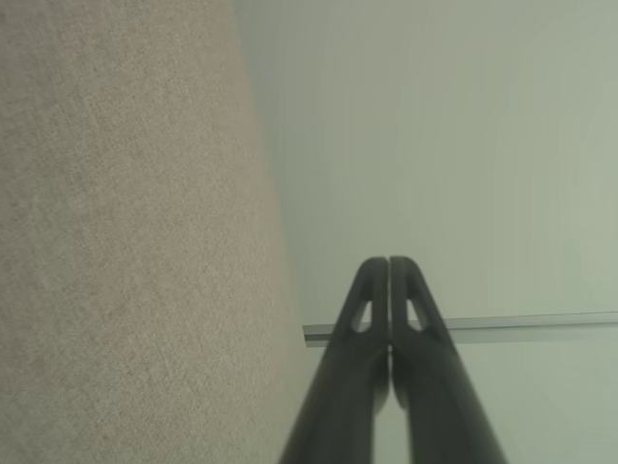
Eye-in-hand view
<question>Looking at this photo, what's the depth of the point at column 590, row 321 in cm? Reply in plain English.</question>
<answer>Roughly 87.8 centimetres.</answer>
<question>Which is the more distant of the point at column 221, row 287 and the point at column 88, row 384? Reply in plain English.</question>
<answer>The point at column 221, row 287 is the farther one.</answer>
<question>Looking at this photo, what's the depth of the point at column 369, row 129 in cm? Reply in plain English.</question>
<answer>Approximately 77.0 centimetres.</answer>
